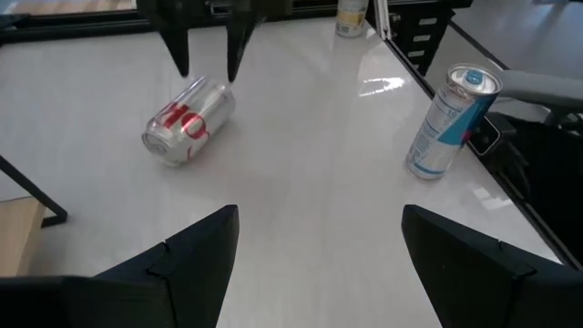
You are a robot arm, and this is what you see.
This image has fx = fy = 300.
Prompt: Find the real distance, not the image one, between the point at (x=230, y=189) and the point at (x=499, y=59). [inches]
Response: Approx. 93.8 inches.

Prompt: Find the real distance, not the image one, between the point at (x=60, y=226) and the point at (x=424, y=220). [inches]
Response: Approx. 15.1 inches.

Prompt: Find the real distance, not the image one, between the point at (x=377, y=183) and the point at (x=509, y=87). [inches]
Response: Approx. 20.9 inches.

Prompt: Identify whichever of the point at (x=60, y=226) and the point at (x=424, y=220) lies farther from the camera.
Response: The point at (x=60, y=226).

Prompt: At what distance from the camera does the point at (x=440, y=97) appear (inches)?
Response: Approx. 12.1 inches.

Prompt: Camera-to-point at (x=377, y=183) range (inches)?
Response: Approx. 15.1 inches.

